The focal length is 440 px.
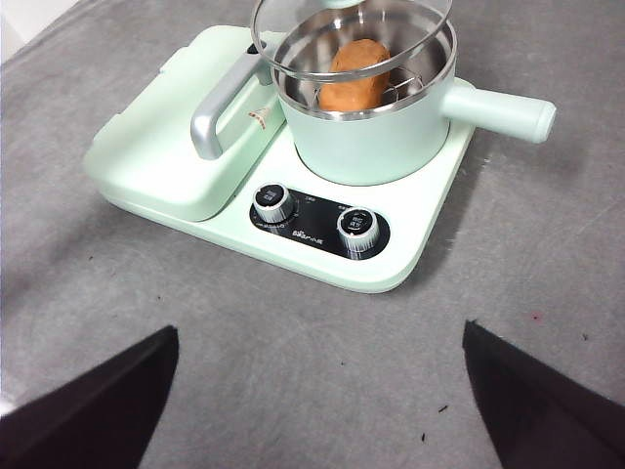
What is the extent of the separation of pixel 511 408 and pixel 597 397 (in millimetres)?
18

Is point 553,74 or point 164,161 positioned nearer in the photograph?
point 164,161

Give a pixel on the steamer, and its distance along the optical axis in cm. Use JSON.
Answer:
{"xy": [371, 142], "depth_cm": 35.6}

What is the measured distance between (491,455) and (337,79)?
300 millimetres

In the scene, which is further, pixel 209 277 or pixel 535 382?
pixel 209 277

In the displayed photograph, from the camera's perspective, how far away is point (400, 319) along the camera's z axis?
0.380 m

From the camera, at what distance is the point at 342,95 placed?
1.213 feet

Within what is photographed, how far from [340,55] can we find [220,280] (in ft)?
0.779

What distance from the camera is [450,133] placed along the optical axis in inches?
16.40

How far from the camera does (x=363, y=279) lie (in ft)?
1.152

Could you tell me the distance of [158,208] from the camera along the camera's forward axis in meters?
0.423

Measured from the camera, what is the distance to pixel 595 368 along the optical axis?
330mm

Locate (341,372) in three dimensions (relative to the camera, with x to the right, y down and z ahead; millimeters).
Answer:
(17, 115, 363)

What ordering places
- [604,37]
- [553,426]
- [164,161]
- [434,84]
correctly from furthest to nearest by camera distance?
[604,37] > [164,161] > [434,84] > [553,426]

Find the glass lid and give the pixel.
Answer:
(335, 76)

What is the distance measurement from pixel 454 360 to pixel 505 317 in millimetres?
57

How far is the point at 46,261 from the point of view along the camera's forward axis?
49.2 centimetres

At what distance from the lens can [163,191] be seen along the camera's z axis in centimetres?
40.5

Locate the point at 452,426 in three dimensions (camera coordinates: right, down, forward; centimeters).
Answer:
(9.7, 14.3, 32.6)
